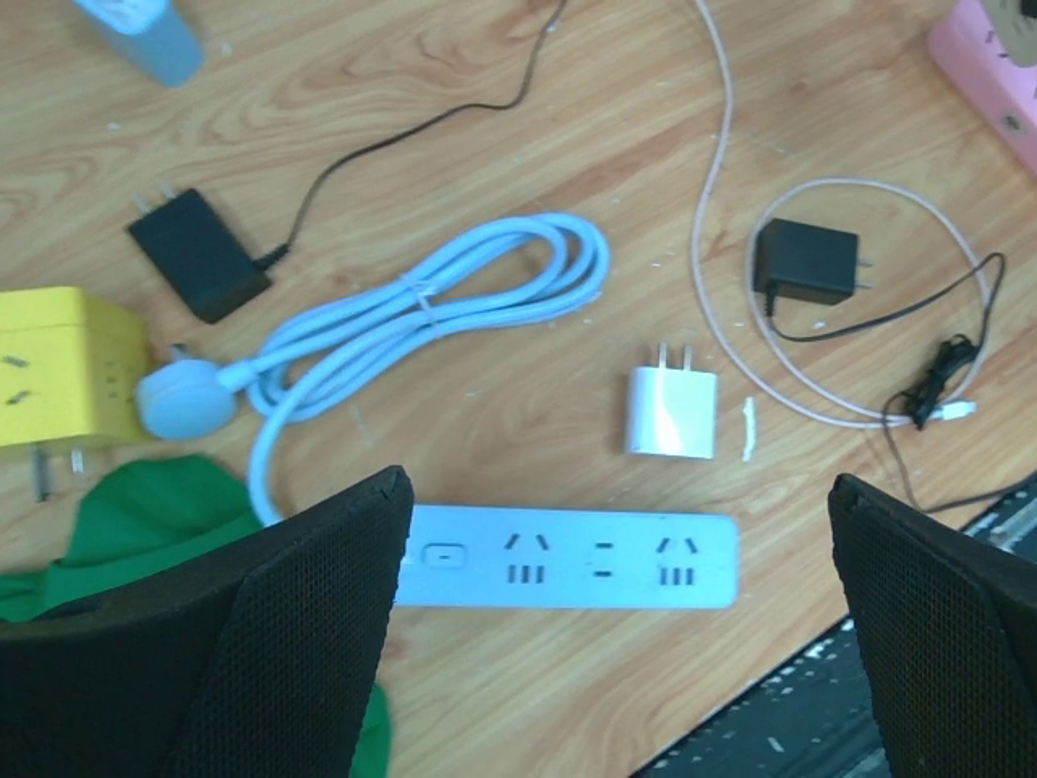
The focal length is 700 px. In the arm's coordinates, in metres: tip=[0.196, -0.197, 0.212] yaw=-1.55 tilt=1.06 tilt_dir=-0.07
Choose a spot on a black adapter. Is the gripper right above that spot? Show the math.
Black adapter: at (804, 261)
Going straight down, the gripper lands at: (551, 506)
Error right in the image ≈ 0.123 m
Error up in the image ≈ 0.126 m
Image right, in the arm's axes = (cos(yaw), sin(yaw)) = (cos(-1.55), sin(-1.55)) = (0.021, -1.000)
Image up, in the arm's axes = (-sin(yaw), cos(yaw)) = (1.000, 0.021)
Move = error right × image right + error up × image up = 0.123 × (0.021, -1.000) + 0.126 × (1.000, 0.021) = (0.129, -0.120) m
Target = tip + move = (0.196, -0.197) + (0.129, -0.120) = (0.325, -0.317) m
Length of the move = √(0.129² + (-0.120)²) = 0.176 m
Lined up (within 0.02 m)? 0.176 ≥ 0.02, so no
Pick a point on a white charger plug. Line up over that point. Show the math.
White charger plug: at (673, 410)
Going straight down, the gripper lands at: (551, 506)
Error right in the image ≈ 0.054 m
Error up in the image ≈ 0.046 m
Image right, in the arm's axes = (cos(yaw), sin(yaw)) = (cos(-1.55), sin(-1.55)) = (0.021, -1.000)
Image up, in the arm's axes = (-sin(yaw), cos(yaw)) = (1.000, 0.021)
Move = error right × image right + error up × image up = 0.054 × (0.021, -1.000) + 0.046 × (1.000, 0.021) = (0.047, -0.053) m
Target = tip + move = (0.196, -0.197) + (0.047, -0.053) = (0.243, -0.250) m
Length of the move = √(0.047² + (-0.053)²) = 0.071 m
Already lined up (within 0.02 m)? 0.071 ≥ 0.02, so no
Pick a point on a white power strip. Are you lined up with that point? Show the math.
White power strip: at (569, 558)
Going straight down, the gripper lands at: (551, 506)
Error right in the image ≈ 0.006 m
Error up in the image ≈ -0.024 m
Image right, in the arm's axes = (cos(yaw), sin(yaw)) = (cos(-1.55), sin(-1.55)) = (0.021, -1.000)
Image up, in the arm's axes = (-sin(yaw), cos(yaw)) = (1.000, 0.021)
Move = error right × image right + error up × image up = 0.006 × (0.021, -1.000) + (-0.024) × (1.000, 0.021) = (-0.024, -0.007) m
Target = tip + move = (0.196, -0.197) + (-0.024, -0.007) = (0.172, -0.204) m
Length of the move = √((-0.024)² + (-0.007)²) = 0.025 m
Lined up (within 0.02 m)? 0.025 ≥ 0.02, so no
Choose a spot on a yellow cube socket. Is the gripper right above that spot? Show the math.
Yellow cube socket: at (18, 370)
Going straight down, the gripper lands at: (551, 506)
Error right in the image ≈ -0.205 m
Error up in the image ≈ 0.042 m
Image right, in the arm's axes = (cos(yaw), sin(yaw)) = (cos(-1.55), sin(-1.55)) = (0.021, -1.000)
Image up, in the arm's axes = (-sin(yaw), cos(yaw)) = (1.000, 0.021)
Move = error right × image right + error up × image up = -0.205 × (0.021, -1.000) + 0.042 × (1.000, 0.021) = (0.038, 0.206) m
Target = tip + move = (0.196, -0.197) + (0.038, 0.206) = (0.234, 0.009) m
Length of the move = √(0.038² + 0.206²) = 0.209 m
Lined up (within 0.02 m)? 0.209 ≥ 0.02, so no
